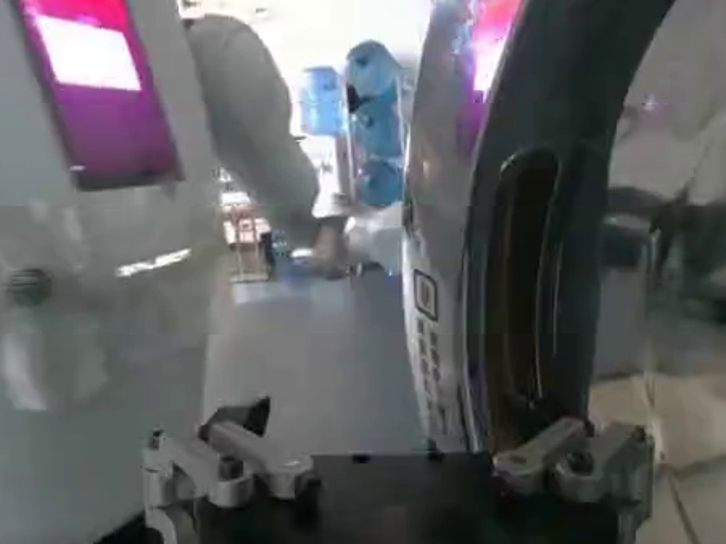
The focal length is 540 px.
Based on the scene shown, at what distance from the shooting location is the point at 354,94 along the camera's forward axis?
357.3 centimetres

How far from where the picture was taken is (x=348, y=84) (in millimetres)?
3560

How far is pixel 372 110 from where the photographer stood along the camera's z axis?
11.638 feet

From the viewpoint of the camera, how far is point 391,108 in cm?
352.5
